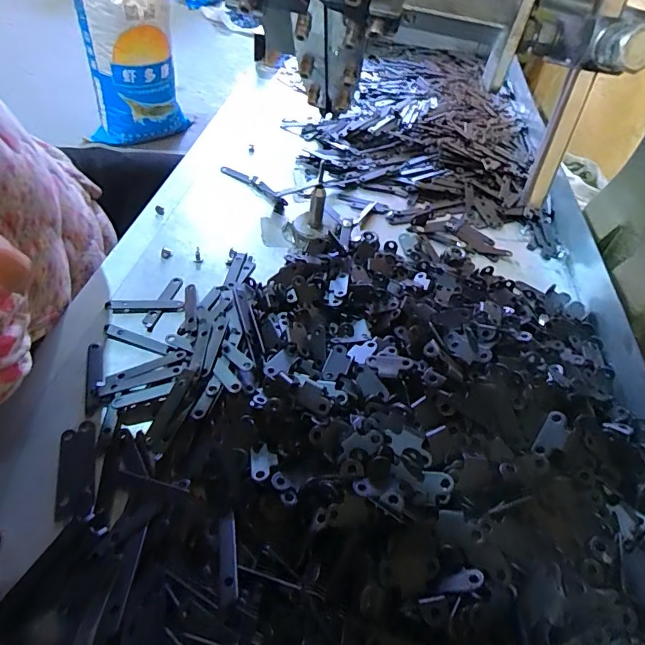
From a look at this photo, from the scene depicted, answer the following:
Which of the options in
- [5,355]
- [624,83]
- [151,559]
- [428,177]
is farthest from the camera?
[624,83]

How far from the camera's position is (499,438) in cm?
23.8

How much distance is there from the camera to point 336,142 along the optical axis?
1.661 ft

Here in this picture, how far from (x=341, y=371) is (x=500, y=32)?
19.4 centimetres

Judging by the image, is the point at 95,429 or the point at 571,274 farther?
the point at 571,274

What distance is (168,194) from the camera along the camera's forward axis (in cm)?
42.0

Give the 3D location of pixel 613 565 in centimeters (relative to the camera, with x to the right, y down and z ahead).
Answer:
(13.4, 11.2, 20.6)

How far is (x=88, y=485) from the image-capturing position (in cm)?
23.5

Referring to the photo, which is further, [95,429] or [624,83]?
[624,83]

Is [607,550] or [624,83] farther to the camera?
[624,83]

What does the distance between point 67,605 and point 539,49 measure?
33.3 cm

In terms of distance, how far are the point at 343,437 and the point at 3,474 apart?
7.03 inches

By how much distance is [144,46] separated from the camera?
1673mm

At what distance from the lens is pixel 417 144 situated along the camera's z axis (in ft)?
1.70

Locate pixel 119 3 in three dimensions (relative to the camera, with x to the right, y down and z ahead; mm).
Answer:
(-710, -1115, 1563)

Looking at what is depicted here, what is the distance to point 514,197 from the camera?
1.570 ft

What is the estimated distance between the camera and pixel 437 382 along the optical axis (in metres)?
0.25

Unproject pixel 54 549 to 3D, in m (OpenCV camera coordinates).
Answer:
(-0.127, 0.107, 0.211)

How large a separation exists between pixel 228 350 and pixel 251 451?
0.07 m

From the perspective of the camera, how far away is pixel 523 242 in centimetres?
43.9

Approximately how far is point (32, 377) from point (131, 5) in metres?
1.81

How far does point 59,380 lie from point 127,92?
1.86 m

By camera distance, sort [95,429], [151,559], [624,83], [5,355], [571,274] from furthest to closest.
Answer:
[624,83] > [571,274] > [95,429] > [151,559] > [5,355]
